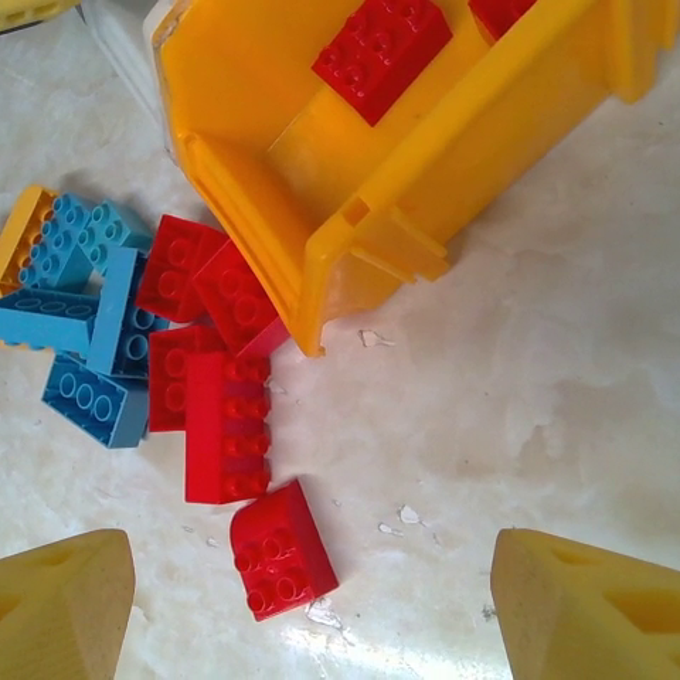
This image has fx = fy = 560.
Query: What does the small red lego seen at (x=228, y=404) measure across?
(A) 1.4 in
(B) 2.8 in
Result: (A)
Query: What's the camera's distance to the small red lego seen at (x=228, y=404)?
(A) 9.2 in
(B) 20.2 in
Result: (A)
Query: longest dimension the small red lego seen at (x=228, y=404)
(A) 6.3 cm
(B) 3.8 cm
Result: (A)
